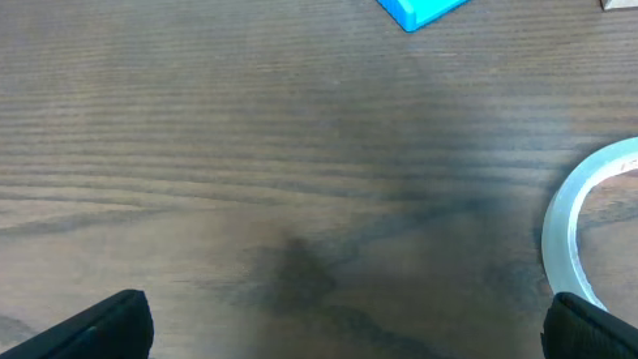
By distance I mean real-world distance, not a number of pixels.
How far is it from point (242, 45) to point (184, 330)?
150mm

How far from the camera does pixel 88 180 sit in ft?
0.732

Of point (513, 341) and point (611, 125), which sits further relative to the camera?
point (611, 125)

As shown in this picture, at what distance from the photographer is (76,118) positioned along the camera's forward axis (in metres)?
0.243

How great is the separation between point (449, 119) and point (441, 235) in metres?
0.056

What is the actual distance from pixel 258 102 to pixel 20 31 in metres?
0.185

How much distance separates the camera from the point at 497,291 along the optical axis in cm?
16.0

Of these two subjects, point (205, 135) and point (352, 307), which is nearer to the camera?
point (352, 307)

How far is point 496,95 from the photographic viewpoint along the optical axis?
19.3cm

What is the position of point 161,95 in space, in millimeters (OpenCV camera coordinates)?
(-86, -46, 236)

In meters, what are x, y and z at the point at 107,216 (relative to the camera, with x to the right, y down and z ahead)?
(-0.102, 0.018, 0.212)

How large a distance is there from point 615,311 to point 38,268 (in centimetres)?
24.8

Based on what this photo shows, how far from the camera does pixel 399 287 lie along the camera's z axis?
169 millimetres

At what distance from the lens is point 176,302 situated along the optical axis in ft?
0.613

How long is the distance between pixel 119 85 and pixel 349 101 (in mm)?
135

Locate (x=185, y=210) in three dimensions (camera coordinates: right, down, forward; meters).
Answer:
(-0.062, 0.015, 0.204)

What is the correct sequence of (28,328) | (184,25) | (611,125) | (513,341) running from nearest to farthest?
(513,341) < (611,125) < (28,328) < (184,25)

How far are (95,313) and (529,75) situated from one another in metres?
0.195

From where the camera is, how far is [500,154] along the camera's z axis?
7.14 inches

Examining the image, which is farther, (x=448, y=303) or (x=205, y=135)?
(x=205, y=135)

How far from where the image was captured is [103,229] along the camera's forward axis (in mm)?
210

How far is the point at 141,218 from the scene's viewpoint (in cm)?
20.8

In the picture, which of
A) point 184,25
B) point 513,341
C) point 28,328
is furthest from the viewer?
point 184,25
